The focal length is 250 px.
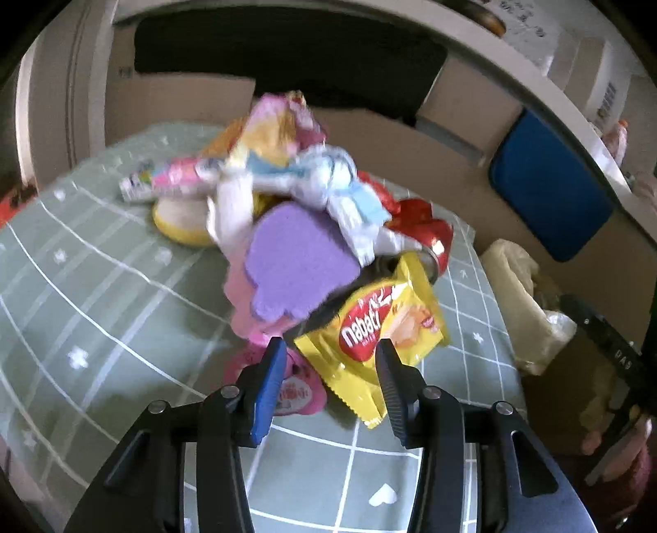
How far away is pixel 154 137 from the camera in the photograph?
28.9cm

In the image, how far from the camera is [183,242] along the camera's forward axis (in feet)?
0.55

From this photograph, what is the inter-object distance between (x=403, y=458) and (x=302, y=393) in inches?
2.93

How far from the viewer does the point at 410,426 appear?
0.07 meters

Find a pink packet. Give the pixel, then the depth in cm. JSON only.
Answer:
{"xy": [296, 394], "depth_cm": 11.2}

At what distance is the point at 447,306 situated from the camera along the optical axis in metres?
0.23

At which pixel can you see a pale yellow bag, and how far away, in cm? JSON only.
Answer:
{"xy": [518, 295], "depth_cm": 27.6}

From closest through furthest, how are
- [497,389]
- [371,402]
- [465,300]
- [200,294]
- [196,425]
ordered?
[196,425], [371,402], [200,294], [497,389], [465,300]

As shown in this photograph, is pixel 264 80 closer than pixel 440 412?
No

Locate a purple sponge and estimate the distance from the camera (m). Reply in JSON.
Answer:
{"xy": [300, 267], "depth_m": 0.127}

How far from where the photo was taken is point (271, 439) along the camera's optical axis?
105 millimetres

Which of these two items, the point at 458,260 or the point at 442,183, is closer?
the point at 458,260

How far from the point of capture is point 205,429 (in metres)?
0.06

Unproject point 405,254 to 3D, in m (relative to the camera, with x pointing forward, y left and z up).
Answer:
(0.174, -0.054, 0.016)

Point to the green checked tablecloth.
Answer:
(103, 287)

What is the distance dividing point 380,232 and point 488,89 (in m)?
0.38

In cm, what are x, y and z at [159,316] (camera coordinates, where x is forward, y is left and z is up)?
(12.6, 10.3, -2.4)

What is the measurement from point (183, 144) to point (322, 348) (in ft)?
1.19

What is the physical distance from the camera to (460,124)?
0.33 metres

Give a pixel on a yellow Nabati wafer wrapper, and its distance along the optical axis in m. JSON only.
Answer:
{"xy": [382, 324], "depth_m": 0.139}

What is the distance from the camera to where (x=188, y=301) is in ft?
0.46

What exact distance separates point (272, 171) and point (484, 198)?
42.2 cm
